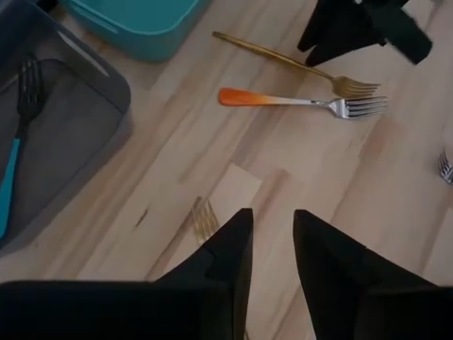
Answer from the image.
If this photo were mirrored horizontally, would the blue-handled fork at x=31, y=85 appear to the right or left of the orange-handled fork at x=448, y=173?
Right

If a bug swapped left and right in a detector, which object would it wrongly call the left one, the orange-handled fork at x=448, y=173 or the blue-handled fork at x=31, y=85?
The orange-handled fork

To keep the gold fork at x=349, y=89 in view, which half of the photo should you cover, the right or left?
Left

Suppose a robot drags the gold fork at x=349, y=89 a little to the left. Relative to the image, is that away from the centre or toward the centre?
Toward the centre

